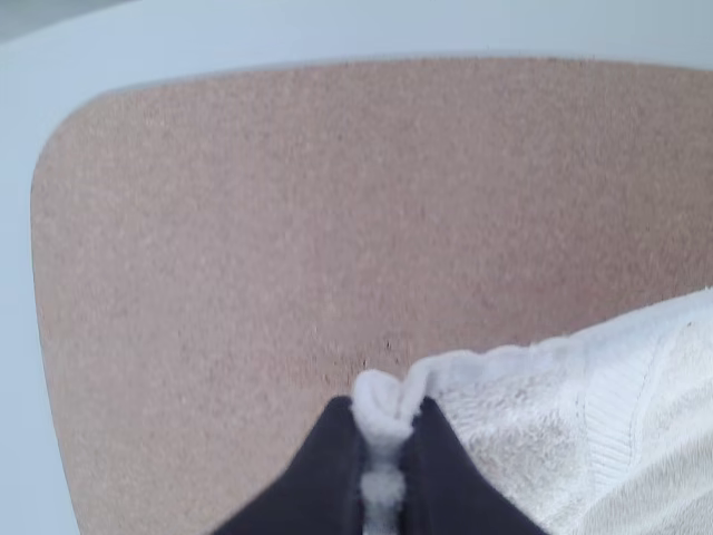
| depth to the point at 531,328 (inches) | 8.9 |
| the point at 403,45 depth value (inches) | 8.8 |
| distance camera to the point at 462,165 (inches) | 8.8 |
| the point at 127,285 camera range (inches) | 8.7 |
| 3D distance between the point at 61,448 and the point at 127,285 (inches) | 3.2 |
